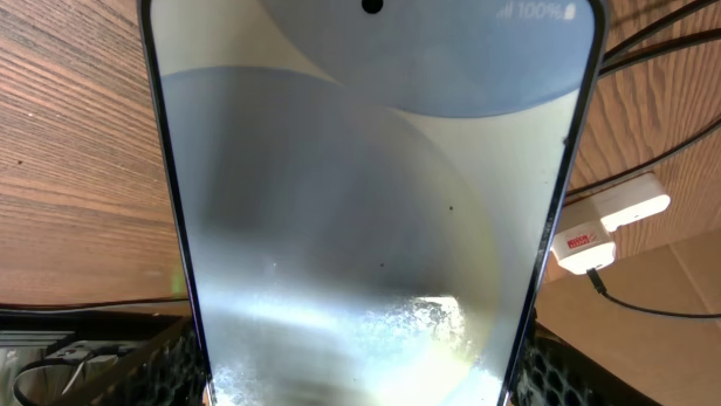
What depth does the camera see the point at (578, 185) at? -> 13.1 inches
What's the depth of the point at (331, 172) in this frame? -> 2.9 inches
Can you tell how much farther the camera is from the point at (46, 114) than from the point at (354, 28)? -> 3.6 inches
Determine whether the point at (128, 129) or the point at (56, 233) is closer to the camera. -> The point at (128, 129)
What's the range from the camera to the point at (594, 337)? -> 25.8 inches
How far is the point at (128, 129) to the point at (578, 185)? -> 13.4 inches
